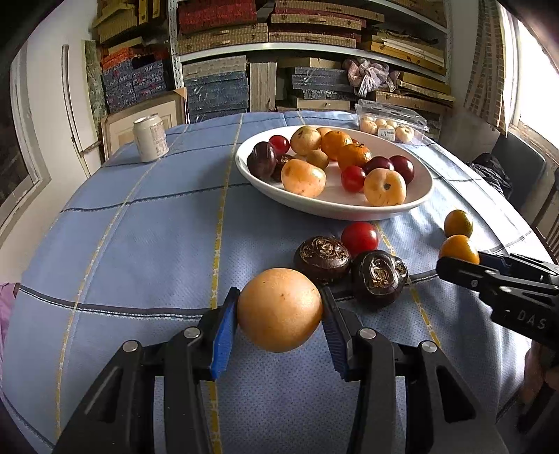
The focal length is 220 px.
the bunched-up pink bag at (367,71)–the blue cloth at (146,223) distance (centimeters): 139
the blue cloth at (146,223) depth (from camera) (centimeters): 21
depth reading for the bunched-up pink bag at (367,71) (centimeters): 93
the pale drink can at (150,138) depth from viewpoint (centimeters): 32
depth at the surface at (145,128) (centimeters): 30
